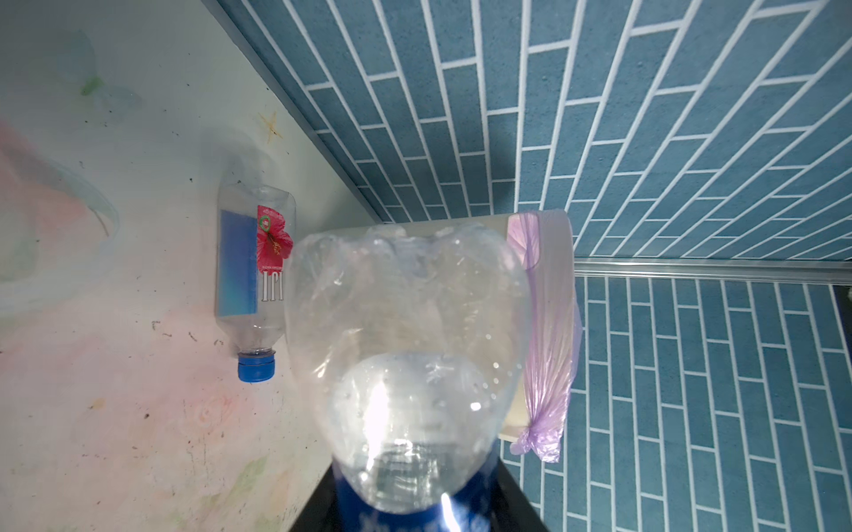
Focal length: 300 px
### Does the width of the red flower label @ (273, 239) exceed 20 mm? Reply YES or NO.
YES.

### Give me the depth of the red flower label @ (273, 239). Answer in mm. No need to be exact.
261 mm.

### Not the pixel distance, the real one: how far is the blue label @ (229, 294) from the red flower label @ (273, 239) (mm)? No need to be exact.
58 mm.

